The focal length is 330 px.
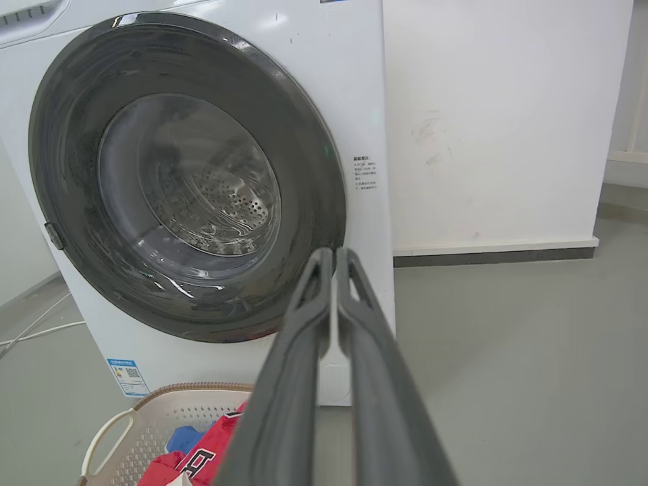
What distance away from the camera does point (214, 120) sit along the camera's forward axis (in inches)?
18.83

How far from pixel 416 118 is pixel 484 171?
0.263 meters

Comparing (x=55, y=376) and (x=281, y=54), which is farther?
(x=55, y=376)

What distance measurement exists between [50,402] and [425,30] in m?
1.353

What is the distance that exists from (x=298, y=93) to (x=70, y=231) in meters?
0.436

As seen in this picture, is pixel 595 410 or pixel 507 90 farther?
pixel 507 90

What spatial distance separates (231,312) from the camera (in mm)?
541

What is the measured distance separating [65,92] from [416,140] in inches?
33.10

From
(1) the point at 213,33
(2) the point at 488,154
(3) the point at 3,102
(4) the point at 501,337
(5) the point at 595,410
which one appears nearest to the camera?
(1) the point at 213,33

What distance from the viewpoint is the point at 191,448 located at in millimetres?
561

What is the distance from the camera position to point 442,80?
912mm

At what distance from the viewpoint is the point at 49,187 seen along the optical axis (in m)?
0.503

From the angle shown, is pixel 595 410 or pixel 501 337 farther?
pixel 501 337

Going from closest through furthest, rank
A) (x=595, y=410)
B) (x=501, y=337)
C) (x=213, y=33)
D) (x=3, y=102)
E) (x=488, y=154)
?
(x=213, y=33) → (x=3, y=102) → (x=595, y=410) → (x=501, y=337) → (x=488, y=154)

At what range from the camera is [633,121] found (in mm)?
1195

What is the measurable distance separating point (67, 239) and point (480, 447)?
795 mm

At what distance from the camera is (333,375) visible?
62.6cm

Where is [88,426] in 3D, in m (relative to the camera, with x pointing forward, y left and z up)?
(0.732, 0.527, -0.410)

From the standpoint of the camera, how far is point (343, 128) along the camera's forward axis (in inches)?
17.00

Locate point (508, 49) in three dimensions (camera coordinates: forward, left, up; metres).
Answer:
(0.855, -0.487, 0.512)

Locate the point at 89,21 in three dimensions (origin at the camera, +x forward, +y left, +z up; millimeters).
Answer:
(423, 308, 290)

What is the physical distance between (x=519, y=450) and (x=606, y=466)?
13.3cm

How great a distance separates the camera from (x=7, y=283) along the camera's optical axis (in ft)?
3.760
